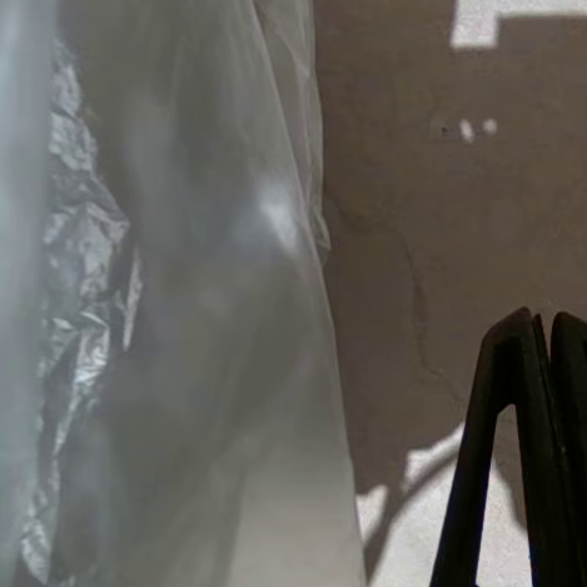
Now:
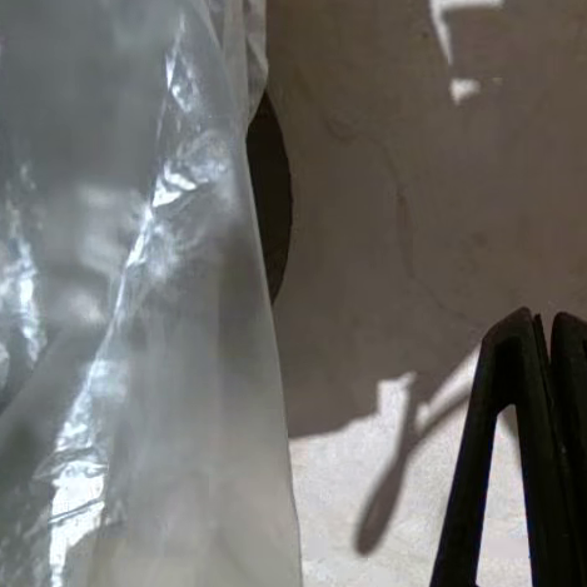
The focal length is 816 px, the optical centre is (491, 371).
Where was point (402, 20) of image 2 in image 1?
[421, 117]
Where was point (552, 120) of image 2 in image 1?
[570, 215]
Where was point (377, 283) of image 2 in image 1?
[391, 372]
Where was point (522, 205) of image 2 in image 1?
[539, 298]
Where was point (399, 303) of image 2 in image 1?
[414, 393]
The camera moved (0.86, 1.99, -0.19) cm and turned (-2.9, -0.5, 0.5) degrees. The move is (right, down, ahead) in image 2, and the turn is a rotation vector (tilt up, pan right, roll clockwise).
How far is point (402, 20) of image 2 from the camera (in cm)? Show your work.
In image 1: (421, 117)
Lens distortion: small
With the camera's turn undone = (421, 117) rotated by (2.9, 0.5, -0.5) degrees = (425, 72)
Parallax in y = 72 - 20 = 52 px
Pixels from centre = 72 - 371 = -299 px
Depth = (focal length * move down - pixels from centre * move ahead) / parallax = (816 * 1.99 - (-299) * (-0.19)) / 52 = (1623.84 - 56.81) / 52 = 1567.03 / 52 = 30.1 cm
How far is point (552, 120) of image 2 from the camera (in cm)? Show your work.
In image 1: (570, 215)
Lens distortion: small
With the camera's turn undone = (570, 215) rotated by (2.9, 0.5, -0.5) degrees = (577, 171)
Parallax in y = 171 - 120 = 51 px
Pixels from centre = 171 - 371 = -200 px
Depth = (focal length * move down - pixels from centre * move ahead) / parallax = (816 * 1.99 - (-200) * (-0.19)) / 51 = (1623.84 - 38) / 51 = 1585.84 / 51 = 31.1 cm
